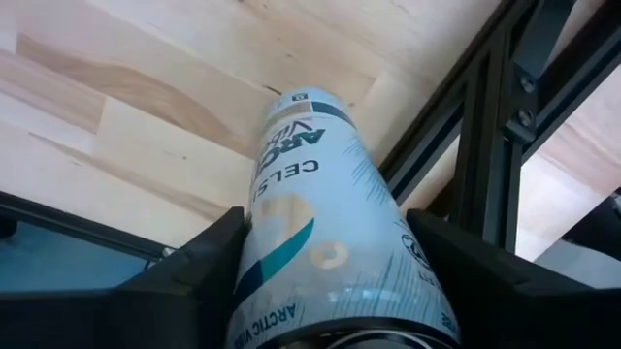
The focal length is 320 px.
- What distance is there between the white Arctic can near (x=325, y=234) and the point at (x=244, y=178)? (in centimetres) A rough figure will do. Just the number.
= 16
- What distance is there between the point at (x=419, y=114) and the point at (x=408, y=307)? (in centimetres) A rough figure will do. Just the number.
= 17
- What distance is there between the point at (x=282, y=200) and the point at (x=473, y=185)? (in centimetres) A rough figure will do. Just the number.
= 10
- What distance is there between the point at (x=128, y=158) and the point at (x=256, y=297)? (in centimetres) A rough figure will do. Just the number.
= 18
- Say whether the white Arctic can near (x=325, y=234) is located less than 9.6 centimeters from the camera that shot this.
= Yes
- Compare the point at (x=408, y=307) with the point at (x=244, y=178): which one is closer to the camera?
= point at (x=408, y=307)
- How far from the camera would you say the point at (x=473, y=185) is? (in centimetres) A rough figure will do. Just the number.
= 15
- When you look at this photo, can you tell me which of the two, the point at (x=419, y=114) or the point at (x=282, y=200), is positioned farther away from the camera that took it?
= point at (x=419, y=114)
